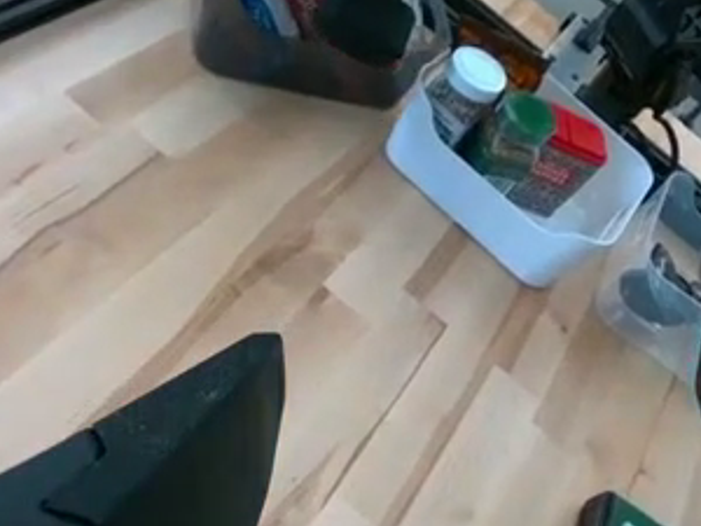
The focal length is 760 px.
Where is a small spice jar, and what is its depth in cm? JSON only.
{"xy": [463, 90], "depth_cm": 54.5}
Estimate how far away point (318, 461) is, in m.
0.449
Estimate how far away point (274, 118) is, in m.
0.587
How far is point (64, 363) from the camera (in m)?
0.413
